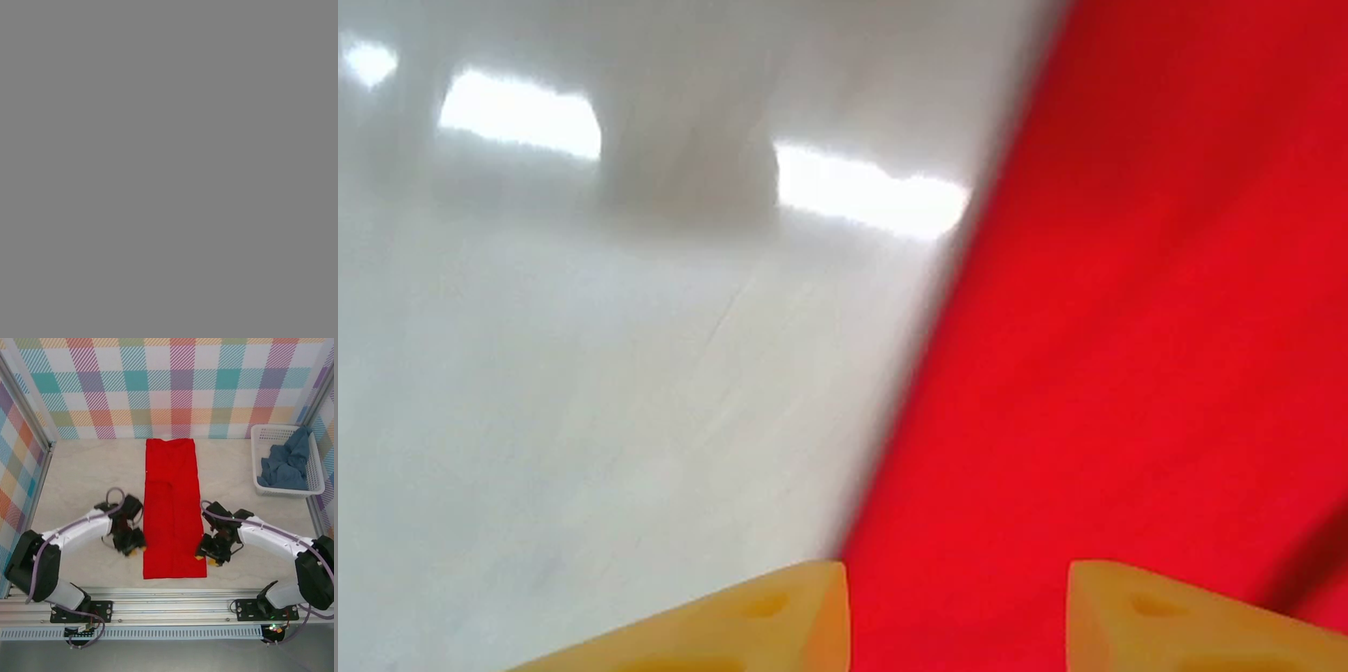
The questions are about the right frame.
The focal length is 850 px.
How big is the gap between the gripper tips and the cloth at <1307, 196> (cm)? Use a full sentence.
Measured from the fingertips, the cloth at <1307, 196> is 8.8cm away.
